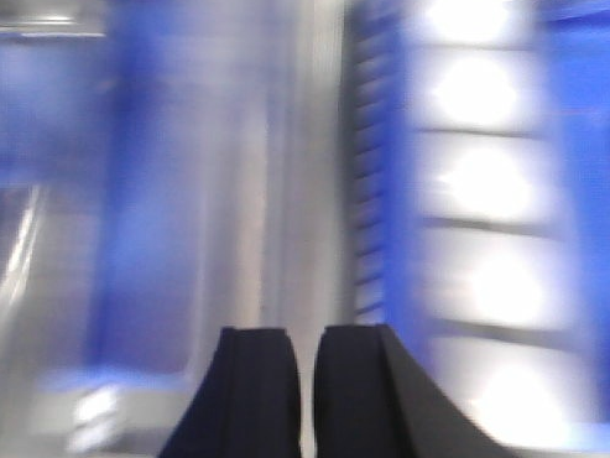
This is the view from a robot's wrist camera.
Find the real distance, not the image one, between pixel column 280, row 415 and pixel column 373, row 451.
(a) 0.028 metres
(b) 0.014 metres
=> b
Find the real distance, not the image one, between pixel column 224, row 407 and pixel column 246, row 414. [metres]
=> 0.003 metres
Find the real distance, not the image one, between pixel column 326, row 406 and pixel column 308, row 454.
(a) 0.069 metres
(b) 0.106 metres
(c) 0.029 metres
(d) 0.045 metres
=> a
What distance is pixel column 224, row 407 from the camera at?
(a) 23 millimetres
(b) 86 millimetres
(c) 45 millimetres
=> b
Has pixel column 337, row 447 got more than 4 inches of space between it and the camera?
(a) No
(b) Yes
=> a
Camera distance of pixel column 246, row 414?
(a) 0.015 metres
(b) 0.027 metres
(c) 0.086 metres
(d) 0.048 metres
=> c
